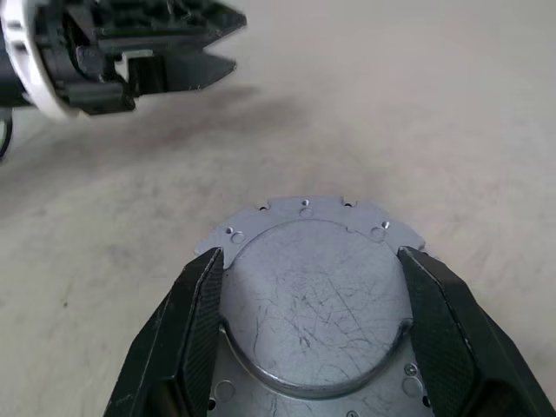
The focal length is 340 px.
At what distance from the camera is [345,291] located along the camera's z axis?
3.90 inches

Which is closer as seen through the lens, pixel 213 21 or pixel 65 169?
pixel 213 21

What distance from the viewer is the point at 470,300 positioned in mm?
75

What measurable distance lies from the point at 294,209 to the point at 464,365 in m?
0.071

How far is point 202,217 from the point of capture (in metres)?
0.181

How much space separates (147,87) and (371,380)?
8.15 inches

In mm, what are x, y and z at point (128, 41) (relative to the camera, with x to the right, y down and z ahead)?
(-69, -80, 162)

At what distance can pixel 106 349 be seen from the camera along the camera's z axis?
0.455 feet

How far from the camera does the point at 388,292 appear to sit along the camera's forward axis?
0.321 feet

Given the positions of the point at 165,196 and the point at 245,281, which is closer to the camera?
the point at 245,281

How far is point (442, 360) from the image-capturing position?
73mm

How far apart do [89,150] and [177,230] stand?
4.80 inches

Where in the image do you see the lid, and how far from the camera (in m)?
[311,291], 0.100 m

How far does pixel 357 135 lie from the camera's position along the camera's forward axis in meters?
0.205

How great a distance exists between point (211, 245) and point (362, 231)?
0.051 metres

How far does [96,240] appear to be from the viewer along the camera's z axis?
0.602 feet

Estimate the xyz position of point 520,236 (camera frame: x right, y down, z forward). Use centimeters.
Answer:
(10.2, 1.2, 14.0)
